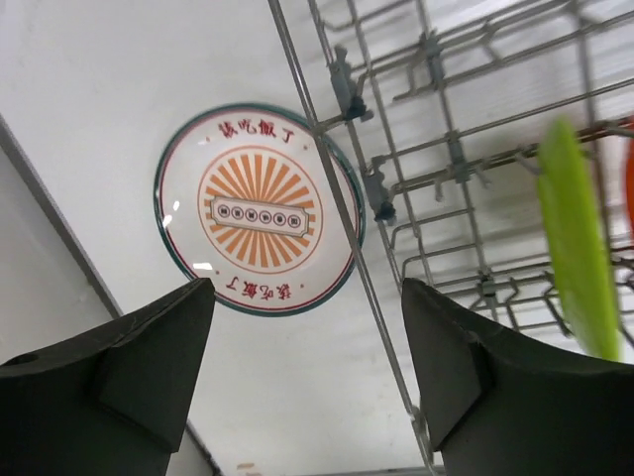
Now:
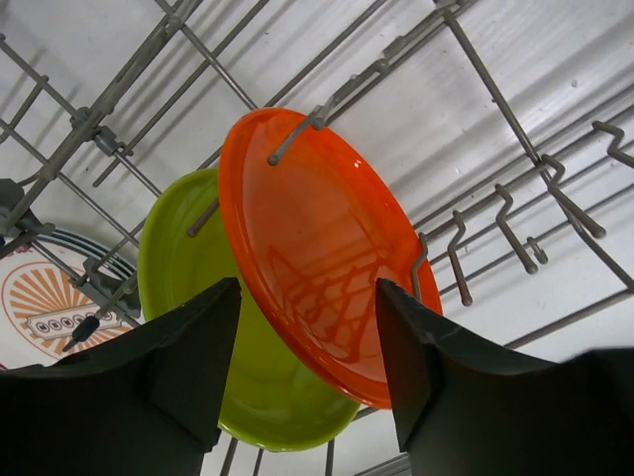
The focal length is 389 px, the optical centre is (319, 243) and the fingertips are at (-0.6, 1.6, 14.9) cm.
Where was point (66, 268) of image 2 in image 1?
[294, 164]
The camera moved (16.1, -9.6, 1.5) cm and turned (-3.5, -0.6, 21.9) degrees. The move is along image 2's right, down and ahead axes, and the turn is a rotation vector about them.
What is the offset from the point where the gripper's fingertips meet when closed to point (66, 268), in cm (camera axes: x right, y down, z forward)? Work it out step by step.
In image 1: (294, 164)
Lens distortion: small
With the camera's turn undone = (294, 164) rotated by (3.5, 0.6, -21.9) degrees = (265, 154)
Shift in x = 265 - 66 = 199 px
Pixels from centre = 265 - 319 = -54 px
Depth = (focal length * move right - pixels from centre * move ahead) / shift = (389 * 16.1 - (-54) * 1.5) / 199 = (6262.9 - (-81)) / 199 = 6343.9 / 199 = 31.9 cm
Right of the camera ~ -21.0 cm
Down from the camera ~ 2.0 cm
From the fingertips = (right, down, depth) - fingertips = (-21.0, 2.0, 31.9) - (-0.6, 1.6, 14.9) = (-20.4, 0.4, 17.0) cm
Is that point where the fingertips would close? no
